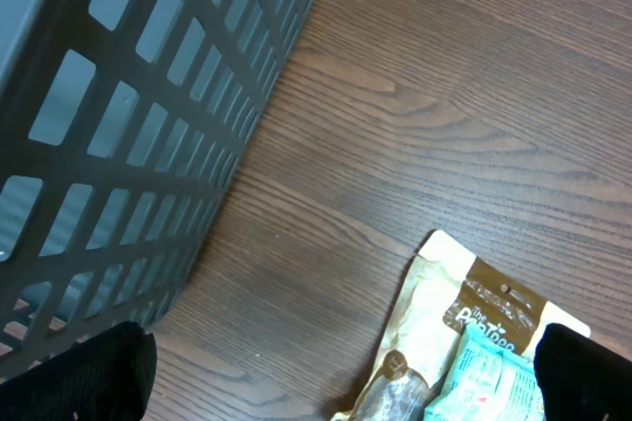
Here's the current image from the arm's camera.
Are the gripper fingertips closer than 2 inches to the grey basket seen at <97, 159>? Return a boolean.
false
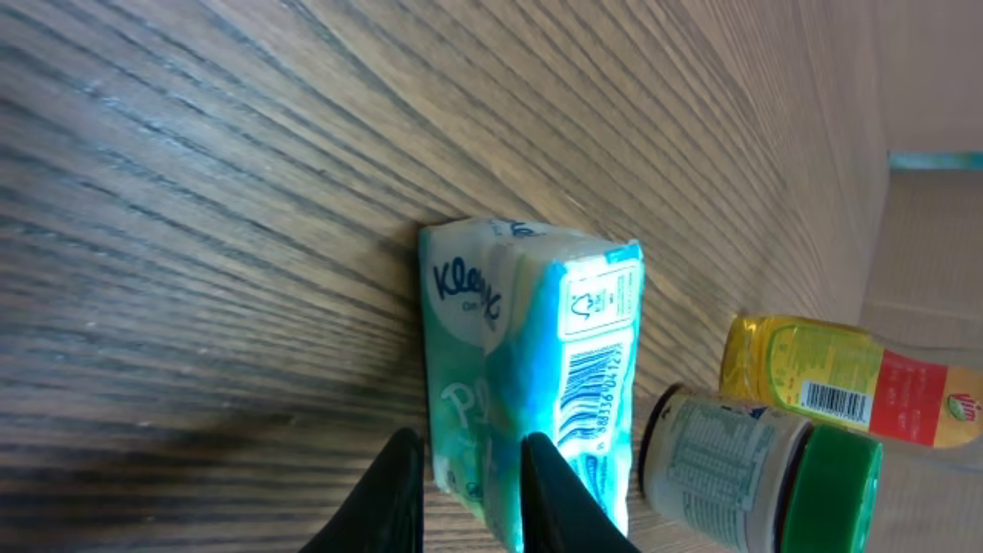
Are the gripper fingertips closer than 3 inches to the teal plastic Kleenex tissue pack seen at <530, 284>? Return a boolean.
true
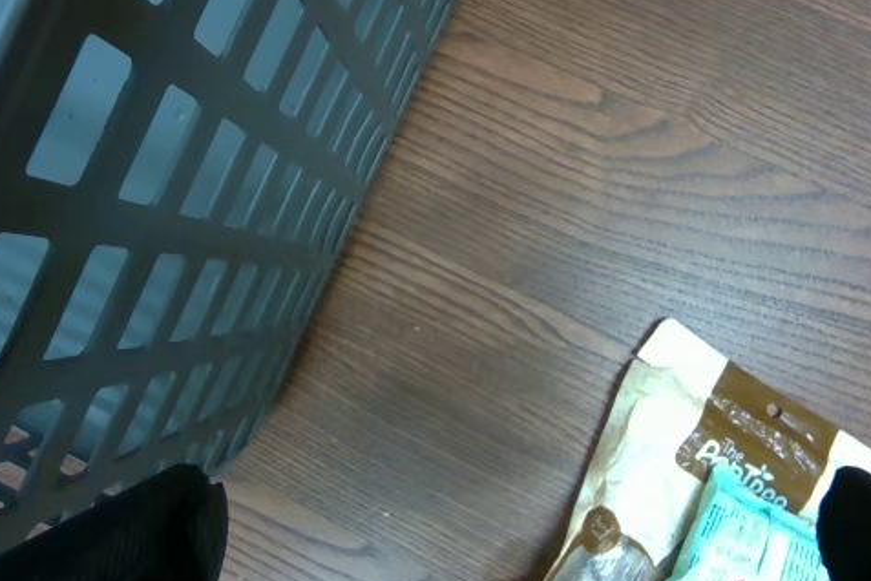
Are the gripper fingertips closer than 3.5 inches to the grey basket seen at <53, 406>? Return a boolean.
false
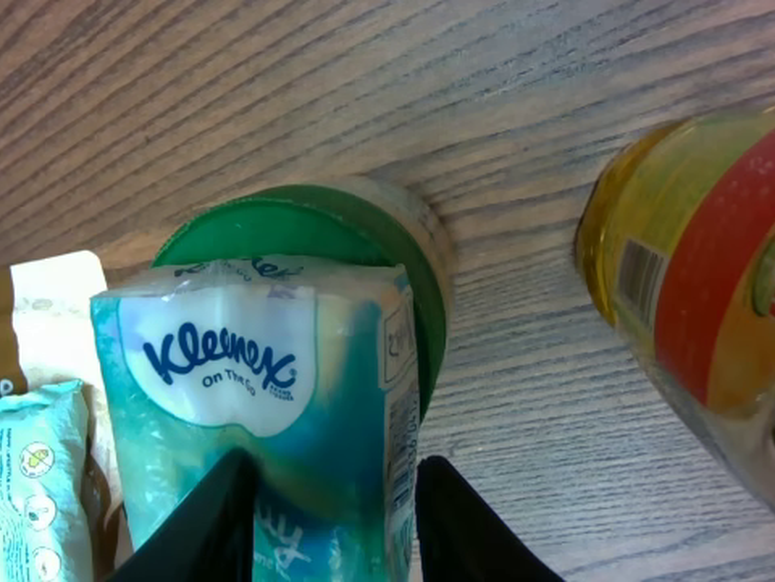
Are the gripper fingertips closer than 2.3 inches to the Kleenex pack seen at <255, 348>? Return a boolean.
true
